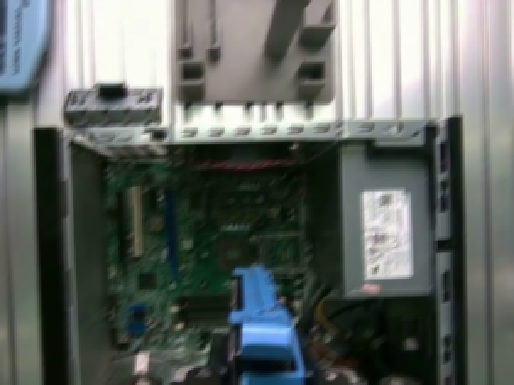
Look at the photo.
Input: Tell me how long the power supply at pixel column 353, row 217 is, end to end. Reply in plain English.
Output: Roughly 12.2 cm.
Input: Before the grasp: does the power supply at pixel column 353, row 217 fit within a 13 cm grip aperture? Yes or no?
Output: Yes.
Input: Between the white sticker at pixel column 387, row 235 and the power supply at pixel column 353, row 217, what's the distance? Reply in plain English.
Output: About 3.4 cm apart.
